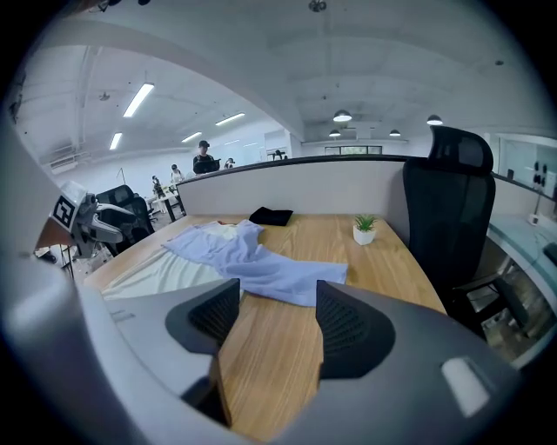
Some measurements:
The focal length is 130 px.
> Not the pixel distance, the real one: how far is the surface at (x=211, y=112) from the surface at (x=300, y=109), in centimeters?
318.1
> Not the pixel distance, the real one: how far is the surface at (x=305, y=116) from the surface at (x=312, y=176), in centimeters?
560.3
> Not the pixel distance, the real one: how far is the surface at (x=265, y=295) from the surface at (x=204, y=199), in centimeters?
75.1
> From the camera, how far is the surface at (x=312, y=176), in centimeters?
53.8
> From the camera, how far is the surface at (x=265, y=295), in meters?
0.244
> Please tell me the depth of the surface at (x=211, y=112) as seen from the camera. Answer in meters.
3.605
